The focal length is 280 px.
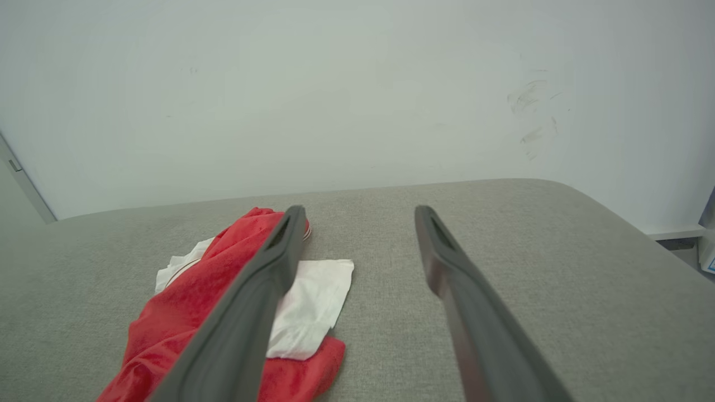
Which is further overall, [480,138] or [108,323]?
[480,138]

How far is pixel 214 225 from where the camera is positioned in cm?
42.8

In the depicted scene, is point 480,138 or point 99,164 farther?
point 99,164

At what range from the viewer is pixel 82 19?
57.7 centimetres

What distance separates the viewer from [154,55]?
603mm

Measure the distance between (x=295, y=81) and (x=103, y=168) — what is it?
0.617m

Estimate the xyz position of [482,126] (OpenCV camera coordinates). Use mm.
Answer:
(291, -166, 622)

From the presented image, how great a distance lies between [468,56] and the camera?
22.16 inches

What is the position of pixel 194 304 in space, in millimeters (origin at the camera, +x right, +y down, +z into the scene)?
(-134, 88, 222)

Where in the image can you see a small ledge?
(679, 234)

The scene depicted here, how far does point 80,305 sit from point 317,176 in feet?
1.629

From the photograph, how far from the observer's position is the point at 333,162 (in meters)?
0.686

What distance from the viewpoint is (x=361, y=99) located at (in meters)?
0.615

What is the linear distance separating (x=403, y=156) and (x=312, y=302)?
482mm

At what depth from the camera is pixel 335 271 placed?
0.958ft

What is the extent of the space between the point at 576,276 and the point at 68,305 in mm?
557

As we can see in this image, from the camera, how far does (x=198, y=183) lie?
29.05 inches

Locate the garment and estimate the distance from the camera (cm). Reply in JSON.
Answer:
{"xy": [184, 312], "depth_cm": 21.4}

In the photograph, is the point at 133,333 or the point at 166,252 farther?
the point at 166,252
